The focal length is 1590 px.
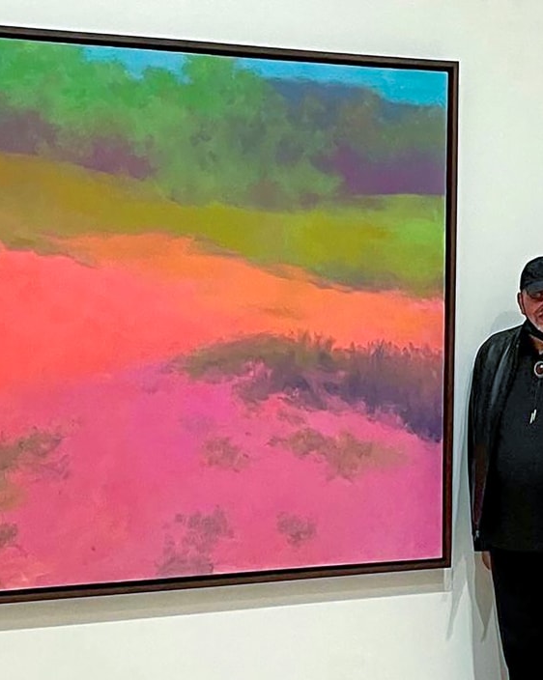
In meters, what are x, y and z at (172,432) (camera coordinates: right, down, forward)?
(-0.24, 0.22, 3.76)

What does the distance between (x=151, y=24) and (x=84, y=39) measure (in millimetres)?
196

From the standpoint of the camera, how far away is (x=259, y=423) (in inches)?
152

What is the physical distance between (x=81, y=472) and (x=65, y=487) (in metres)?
0.05

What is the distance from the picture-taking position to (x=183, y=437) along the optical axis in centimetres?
378

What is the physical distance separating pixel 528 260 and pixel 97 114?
1.27m

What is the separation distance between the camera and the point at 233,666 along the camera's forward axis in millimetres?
3883

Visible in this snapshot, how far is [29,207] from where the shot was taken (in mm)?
3604

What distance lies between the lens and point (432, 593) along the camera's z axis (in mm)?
4142

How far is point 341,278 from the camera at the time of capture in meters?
3.96

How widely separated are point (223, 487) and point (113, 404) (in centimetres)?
35

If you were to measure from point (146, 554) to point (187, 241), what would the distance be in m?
0.75

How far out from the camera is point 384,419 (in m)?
4.02

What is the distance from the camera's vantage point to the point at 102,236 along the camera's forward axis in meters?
3.68

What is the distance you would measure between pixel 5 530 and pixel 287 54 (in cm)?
132

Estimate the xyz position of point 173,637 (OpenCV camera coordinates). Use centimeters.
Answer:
(-24, 72, 381)

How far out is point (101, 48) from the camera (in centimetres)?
367

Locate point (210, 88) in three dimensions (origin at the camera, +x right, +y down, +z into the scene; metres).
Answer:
(-0.15, -0.60, 3.79)
